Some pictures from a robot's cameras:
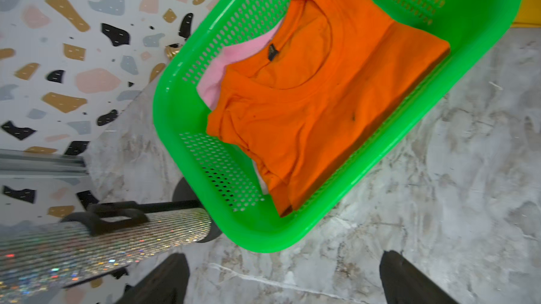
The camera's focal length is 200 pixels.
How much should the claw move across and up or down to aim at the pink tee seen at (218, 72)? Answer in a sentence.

The sideways and vertical offset from the gripper's axis to the pink tee seen at (218, 72) is 9.4 centimeters left and 4.6 centimeters up.

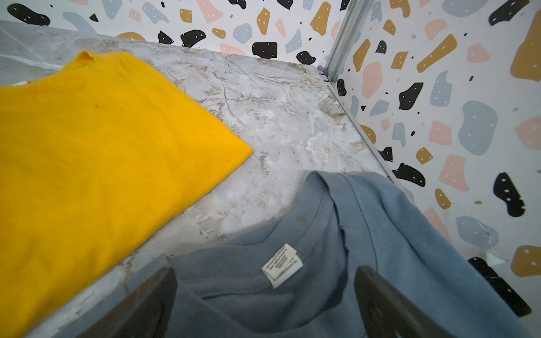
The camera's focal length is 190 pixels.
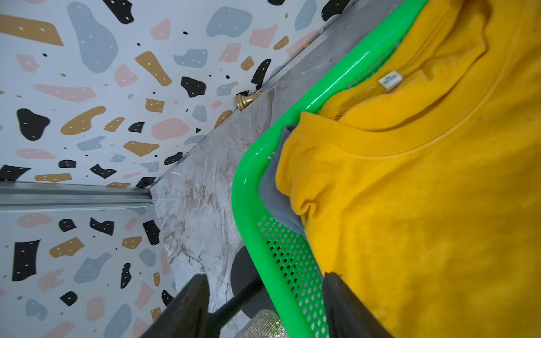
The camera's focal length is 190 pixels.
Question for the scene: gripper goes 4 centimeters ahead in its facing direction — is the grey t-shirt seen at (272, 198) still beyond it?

yep

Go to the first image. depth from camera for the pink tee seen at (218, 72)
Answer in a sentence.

As far as I can tell, the pink tee seen at (218, 72) is 28.4 centimeters from the camera.

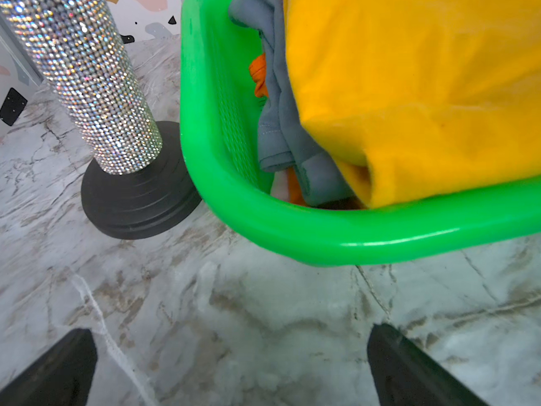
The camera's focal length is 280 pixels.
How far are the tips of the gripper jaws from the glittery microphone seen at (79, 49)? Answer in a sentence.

The distance separating the glittery microphone seen at (79, 49) from the fingertips is 11.7 centimeters.

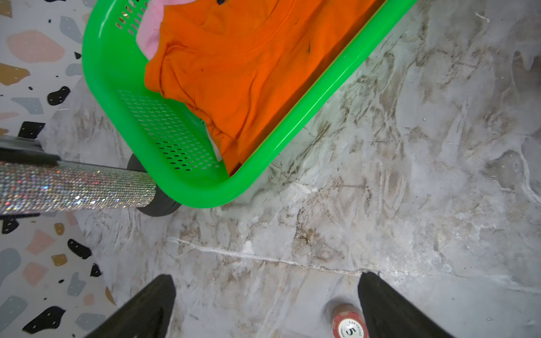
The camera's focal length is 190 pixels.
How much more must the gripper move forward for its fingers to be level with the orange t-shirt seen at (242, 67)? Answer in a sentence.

Moving straight along its axis, the tool tip reaches the level of the orange t-shirt seen at (242, 67) after 19.0 centimeters.

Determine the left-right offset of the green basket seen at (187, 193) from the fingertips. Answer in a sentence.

Measured sideways from the fingers, the position of the green basket seen at (187, 193) is 7.5 centimeters left.

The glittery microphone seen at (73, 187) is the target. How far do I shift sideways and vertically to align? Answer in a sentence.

Lining up the fingers on the glittery microphone seen at (73, 187) means moving them 15.3 centimeters left and 1.3 centimeters up.

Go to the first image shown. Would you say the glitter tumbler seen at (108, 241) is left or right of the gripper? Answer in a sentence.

Relative to the gripper, the glitter tumbler seen at (108, 241) is on the left.

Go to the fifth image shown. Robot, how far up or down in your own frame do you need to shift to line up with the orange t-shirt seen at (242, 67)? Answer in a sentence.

To line the gripper up with the orange t-shirt seen at (242, 67) in its own frame, it must move 9.2 centimeters up.

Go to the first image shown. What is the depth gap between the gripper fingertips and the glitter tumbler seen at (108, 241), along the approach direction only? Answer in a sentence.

Moving straight along its axis, the tool tip reaches the level of the glitter tumbler seen at (108, 241) after 4.0 centimeters.

